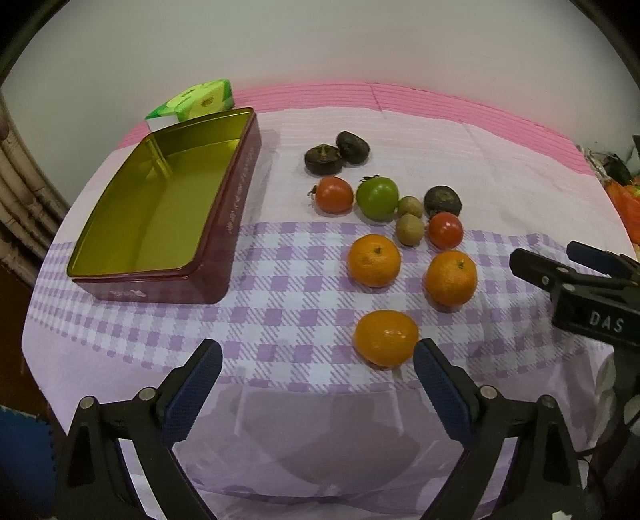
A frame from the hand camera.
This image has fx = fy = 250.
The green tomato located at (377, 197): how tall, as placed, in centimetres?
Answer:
3.0 centimeters
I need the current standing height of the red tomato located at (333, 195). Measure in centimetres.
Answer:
2.6 centimeters
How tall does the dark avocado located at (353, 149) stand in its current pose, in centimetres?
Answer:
2.9 centimeters
